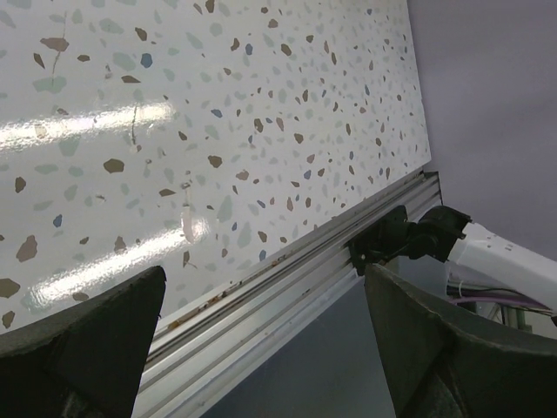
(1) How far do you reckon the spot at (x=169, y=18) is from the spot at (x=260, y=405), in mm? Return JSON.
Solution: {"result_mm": 486}
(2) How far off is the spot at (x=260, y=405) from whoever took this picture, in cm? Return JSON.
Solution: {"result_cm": 44.9}
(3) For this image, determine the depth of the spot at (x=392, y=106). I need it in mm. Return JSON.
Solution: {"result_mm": 702}
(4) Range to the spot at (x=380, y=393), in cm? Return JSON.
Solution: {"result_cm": 65.4}
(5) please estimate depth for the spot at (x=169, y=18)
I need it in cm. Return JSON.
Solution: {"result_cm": 36.9}
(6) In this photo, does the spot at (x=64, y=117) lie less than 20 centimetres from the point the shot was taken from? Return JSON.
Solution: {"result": false}
